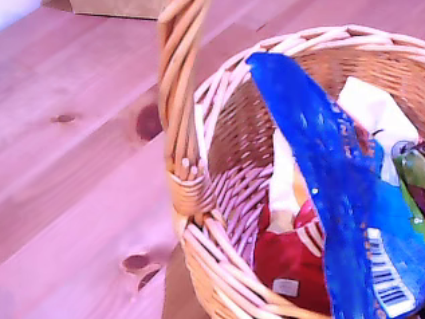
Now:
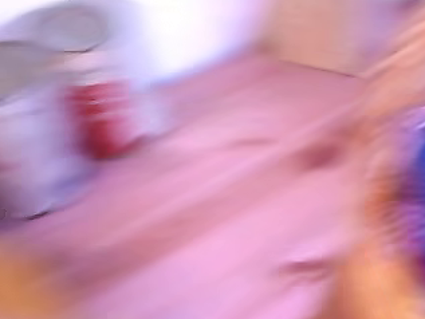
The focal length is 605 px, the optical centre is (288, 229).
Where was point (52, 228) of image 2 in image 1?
out of view
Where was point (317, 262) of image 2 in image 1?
[159, 249]
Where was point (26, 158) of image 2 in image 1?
out of view
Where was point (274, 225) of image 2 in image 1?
[103, 216]
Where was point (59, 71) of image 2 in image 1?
out of view
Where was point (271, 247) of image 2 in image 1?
[103, 242]
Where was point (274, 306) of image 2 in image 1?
[117, 313]
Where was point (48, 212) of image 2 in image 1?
out of view
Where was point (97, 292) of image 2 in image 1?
out of view
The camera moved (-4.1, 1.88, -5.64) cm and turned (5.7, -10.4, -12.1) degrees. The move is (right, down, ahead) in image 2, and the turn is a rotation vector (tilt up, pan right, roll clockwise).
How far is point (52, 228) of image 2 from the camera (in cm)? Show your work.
In image 1: out of view, so can't triangulate
Depth ≈ 52.5 cm
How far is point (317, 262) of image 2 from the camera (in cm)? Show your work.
In image 1: (159, 249)
Lens distortion: small
Corrected for the turn = (159, 249) rotated by (-5.7, 10.4, 12.1) degrees = (262, 293)
Disparity in x = 262 − 317 = -55 px
Pixels from centre = 262 − 288 = -26 px
Depth = (focal length × move right − pixels from centre × move ahead) ÷ disparity = (605 × (-4.1) − (-26) × (-5.64)) ÷ (-55) = (-2480.5 − 146.64) ÷ (-55) = -2627.14 ÷ (-55) = 47.8 cm
